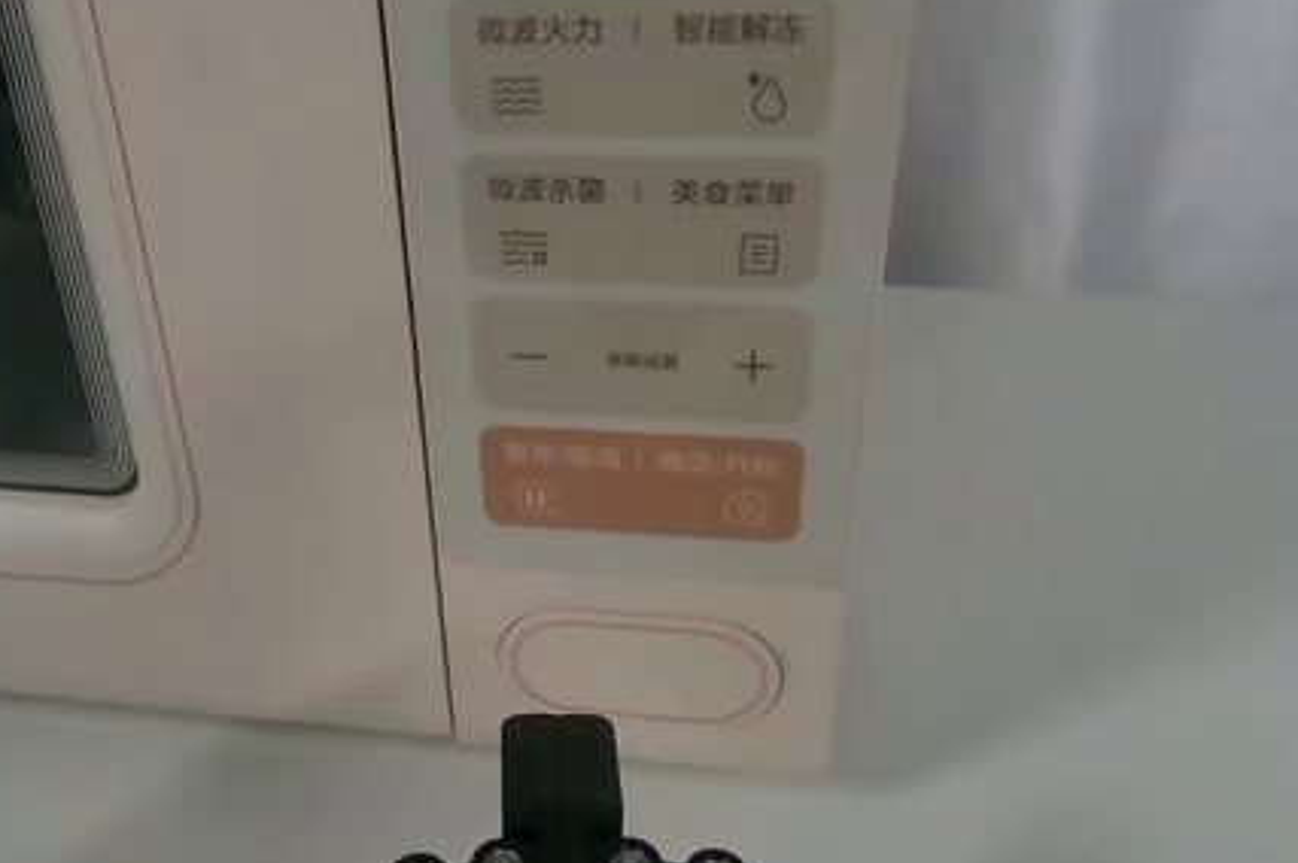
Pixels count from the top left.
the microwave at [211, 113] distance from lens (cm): 20.3
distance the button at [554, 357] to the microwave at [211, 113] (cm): 7.2
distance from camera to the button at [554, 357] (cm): 21.2
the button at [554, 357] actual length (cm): 5.8
